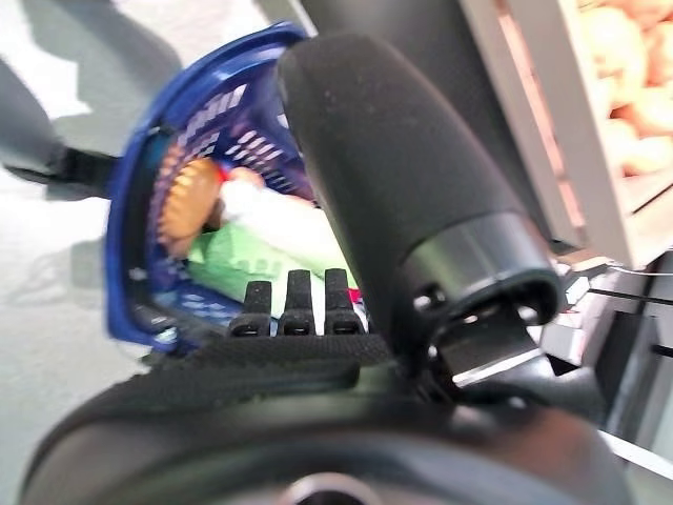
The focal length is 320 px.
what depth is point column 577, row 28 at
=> 27.7 centimeters
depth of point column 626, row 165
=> 43.6 centimeters
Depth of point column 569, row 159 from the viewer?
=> 36.8 centimeters
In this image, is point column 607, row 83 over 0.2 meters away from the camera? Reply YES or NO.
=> YES
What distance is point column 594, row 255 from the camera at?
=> 43.4 centimeters
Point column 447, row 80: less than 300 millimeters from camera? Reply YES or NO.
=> NO
